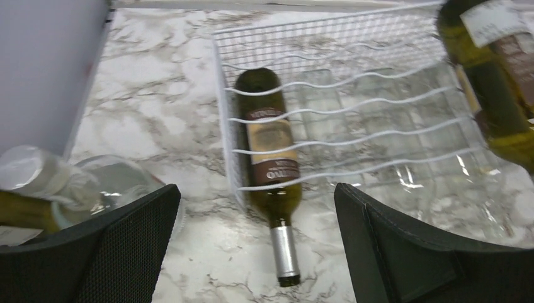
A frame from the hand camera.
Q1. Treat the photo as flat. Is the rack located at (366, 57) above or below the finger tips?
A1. In the photo, the rack located at (366, 57) is above the finger tips.

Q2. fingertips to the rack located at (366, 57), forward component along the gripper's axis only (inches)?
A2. Approx. 14.6 inches.

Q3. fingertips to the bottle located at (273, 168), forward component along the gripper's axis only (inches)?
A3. Approx. 4.7 inches.

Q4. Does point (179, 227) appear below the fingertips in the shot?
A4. Yes.

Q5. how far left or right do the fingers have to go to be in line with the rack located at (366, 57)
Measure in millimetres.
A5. Something like 186 millimetres right.

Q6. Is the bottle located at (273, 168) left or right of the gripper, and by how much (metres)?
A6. 0.013 metres right to line up with the bottle located at (273, 168).

